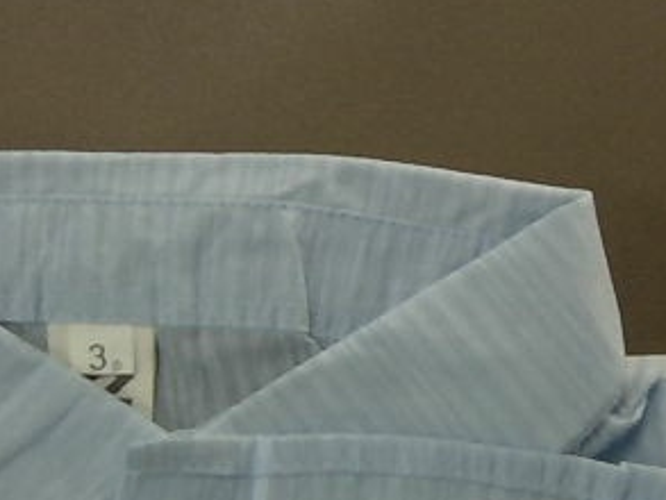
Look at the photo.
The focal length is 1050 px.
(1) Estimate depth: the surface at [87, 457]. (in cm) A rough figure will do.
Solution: Depth: 24 cm.
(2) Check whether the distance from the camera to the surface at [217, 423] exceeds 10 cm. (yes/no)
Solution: yes
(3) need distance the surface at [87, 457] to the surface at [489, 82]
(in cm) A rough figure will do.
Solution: ~13 cm
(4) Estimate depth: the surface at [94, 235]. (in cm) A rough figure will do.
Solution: It's about 25 cm away.
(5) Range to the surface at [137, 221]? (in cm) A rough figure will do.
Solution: Depth: 25 cm.
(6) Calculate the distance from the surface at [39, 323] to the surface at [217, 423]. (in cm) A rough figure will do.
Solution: roughly 5 cm
